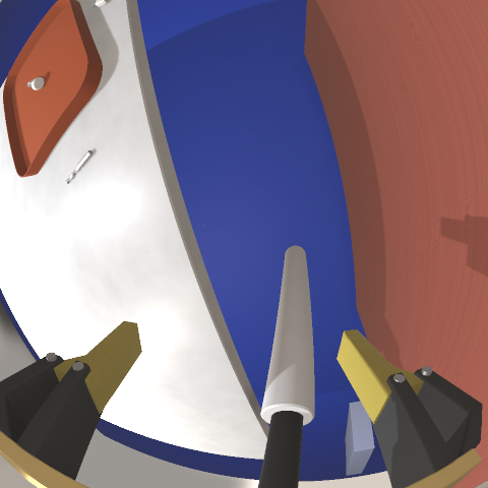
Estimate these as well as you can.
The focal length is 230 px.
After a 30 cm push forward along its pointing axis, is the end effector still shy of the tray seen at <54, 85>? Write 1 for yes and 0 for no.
0
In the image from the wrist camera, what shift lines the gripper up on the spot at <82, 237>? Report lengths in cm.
Left by 23.9 cm, up by 3.1 cm.
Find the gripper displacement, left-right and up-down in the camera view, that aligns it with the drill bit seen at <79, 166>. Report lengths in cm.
Left by 21.7 cm, up by 13.1 cm.
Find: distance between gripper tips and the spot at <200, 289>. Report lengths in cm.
16.9 cm.
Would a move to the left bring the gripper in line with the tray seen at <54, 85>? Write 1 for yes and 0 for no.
1
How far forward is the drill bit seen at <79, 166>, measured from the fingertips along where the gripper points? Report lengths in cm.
15.7 cm.
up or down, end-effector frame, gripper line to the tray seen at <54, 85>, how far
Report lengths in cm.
Up by 27.7 cm.
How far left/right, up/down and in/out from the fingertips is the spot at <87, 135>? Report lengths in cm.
Left by 20.3 cm, up by 17.0 cm, forward by 15.4 cm.
